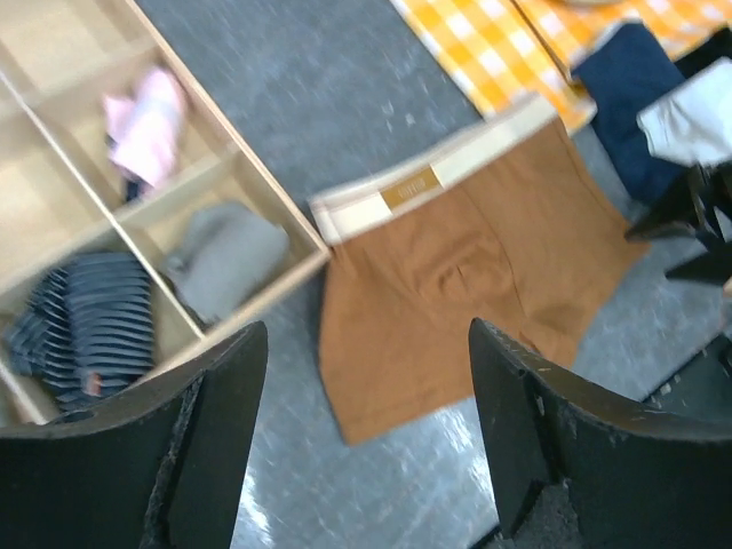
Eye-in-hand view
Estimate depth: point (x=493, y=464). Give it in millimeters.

That's 120 mm.

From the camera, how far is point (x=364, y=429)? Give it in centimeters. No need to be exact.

That's 37 cm.

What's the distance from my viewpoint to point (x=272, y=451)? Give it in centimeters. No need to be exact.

Roughly 35 cm.

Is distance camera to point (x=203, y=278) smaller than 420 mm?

Yep

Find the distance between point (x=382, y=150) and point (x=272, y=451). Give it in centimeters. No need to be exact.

Looks like 28 cm.

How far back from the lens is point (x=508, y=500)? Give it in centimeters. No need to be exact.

11 cm.

